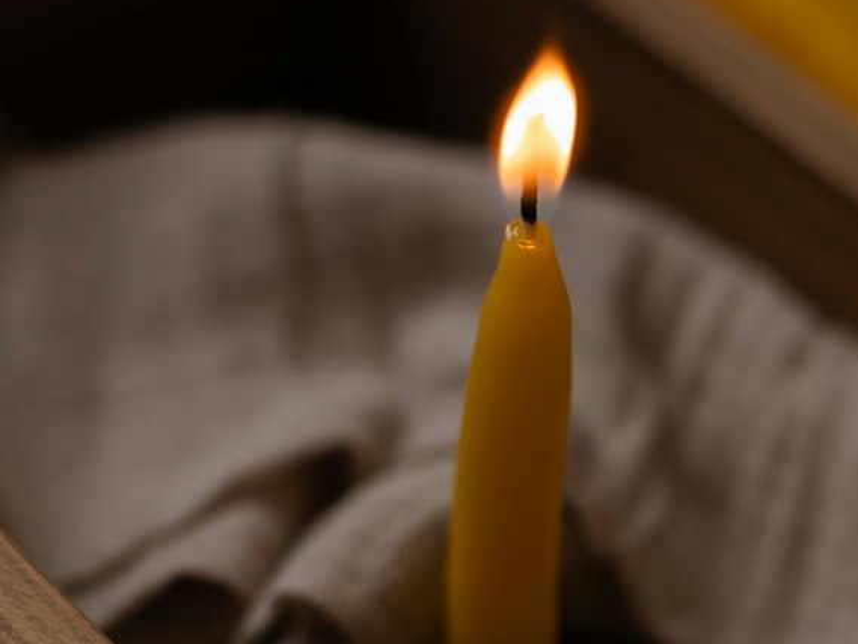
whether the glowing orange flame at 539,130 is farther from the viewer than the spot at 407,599 No
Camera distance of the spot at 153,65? Approximately 58.3 centimeters
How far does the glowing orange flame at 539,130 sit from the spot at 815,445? Approximately 11.4 centimeters
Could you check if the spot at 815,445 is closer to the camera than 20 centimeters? No
